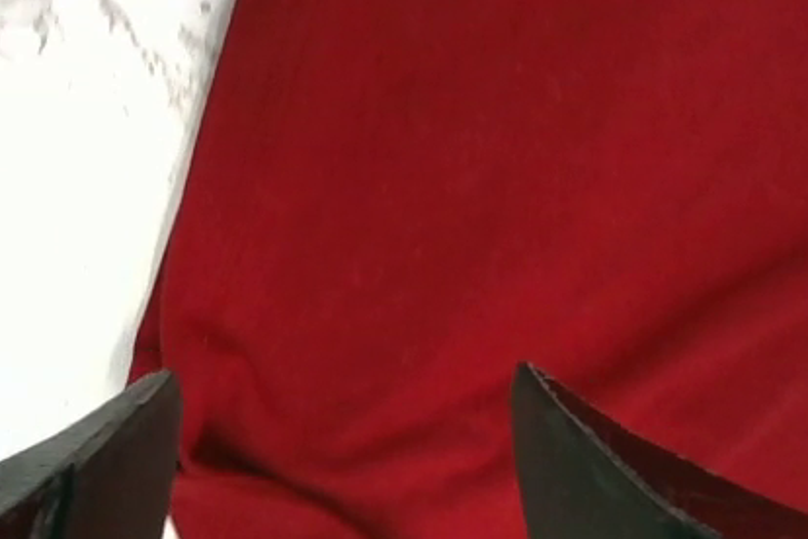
**how far is the hand from the red cloth @ x=584, y=98 at the finger tips**
6.1 in

